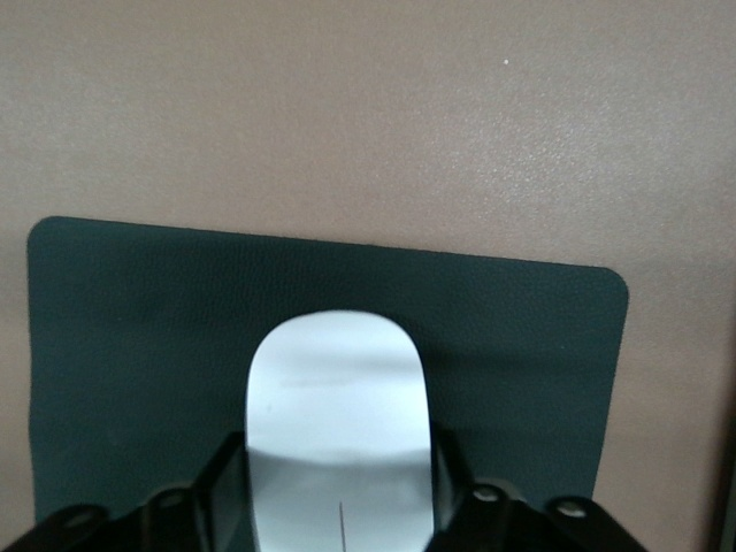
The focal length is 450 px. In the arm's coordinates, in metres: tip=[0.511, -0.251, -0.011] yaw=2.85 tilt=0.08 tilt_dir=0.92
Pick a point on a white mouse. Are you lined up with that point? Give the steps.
White mouse: pixel (338, 414)
Spot straight below the gripper: (343, 449)
Error right in the image ≈ 0.000 m
Error up in the image ≈ 0.023 m
Image right, in the arm's axes = (cos(yaw), sin(yaw)) = (cos(2.85), sin(2.85)) = (-0.958, 0.287)
Image up, in the arm's axes = (-sin(yaw), cos(yaw)) = (-0.287, -0.958)
Move = error right · image right + error up · image up = 0.000 · (-0.958, 0.287) + 0.023 · (-0.287, -0.958) = (-0.007, -0.022) m
Goal = tip + move = (0.511, -0.251) + (-0.007, -0.022) = (0.504, -0.273) m
Length of the move = √((-0.007)² + (-0.022)²) = 0.023 m
Lined up (within 0.02 m)? 0.023 ≥ 0.02, so no
